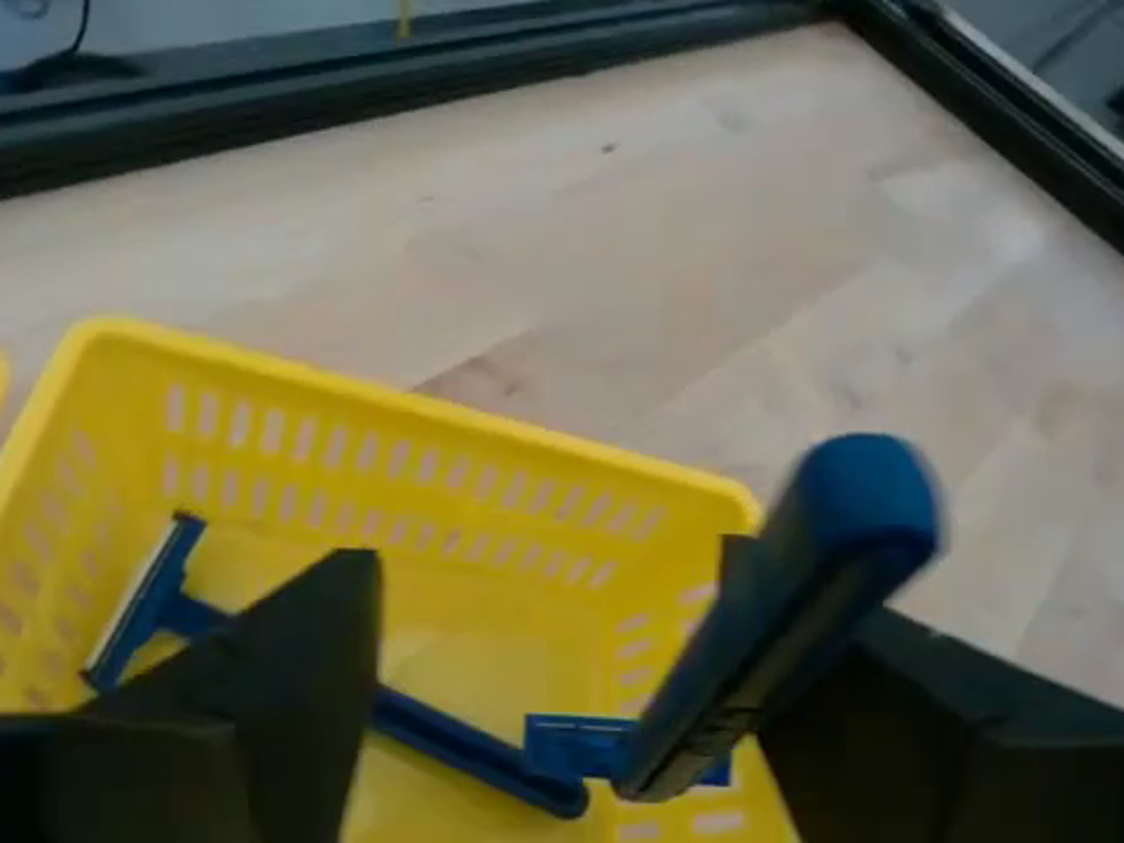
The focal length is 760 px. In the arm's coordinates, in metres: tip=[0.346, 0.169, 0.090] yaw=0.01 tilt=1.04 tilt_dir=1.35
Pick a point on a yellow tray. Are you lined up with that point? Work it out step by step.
Yellow tray: pixel (546, 535)
Going straight down, the gripper lands at: (393, 723)
Error right in the picture ≈ 0.030 m
Error up in the picture ≈ 0.042 m
Picture right, in the arm's axes = (cos(yaw), sin(yaw)) = (cos(0.01), sin(0.01)) = (1.000, 0.010)
Picture up, in the arm's axes = (-sin(yaw), cos(yaw)) = (-0.010, 1.000)
Move = error right × picture right + error up × picture up = 0.030 × (1.000, 0.010) + 0.042 × (-0.010, 1.000) = (0.030, 0.042) m
Goal = tip + move = (0.346, 0.169) + (0.030, 0.042) = (0.376, 0.211) m
Distance to move = √(0.030² + 0.042²) = 0.052 m
Lined up (within 0.02 m)? 0.052 ≥ 0.02, so no
